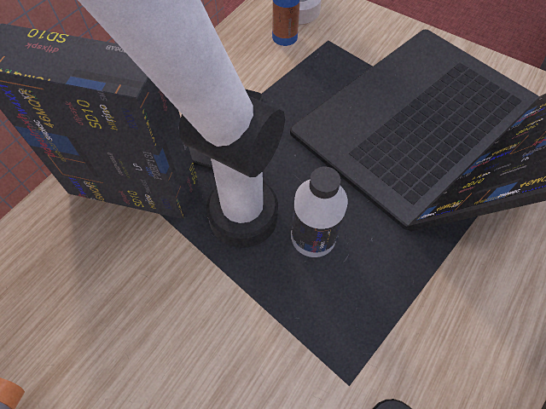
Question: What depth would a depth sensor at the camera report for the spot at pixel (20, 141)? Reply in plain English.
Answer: Depth: 71.1 cm.

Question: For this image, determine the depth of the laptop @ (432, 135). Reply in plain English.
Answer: I'd estimate 59.6 cm.

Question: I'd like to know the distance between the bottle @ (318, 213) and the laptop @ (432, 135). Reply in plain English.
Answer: Close to 26.5 cm.

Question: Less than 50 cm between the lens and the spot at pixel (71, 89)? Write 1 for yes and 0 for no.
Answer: 1

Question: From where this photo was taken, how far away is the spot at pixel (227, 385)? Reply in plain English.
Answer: It's about 44.5 cm away.

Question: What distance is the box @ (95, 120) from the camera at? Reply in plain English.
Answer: The camera is 39.5 cm from the box @ (95, 120).

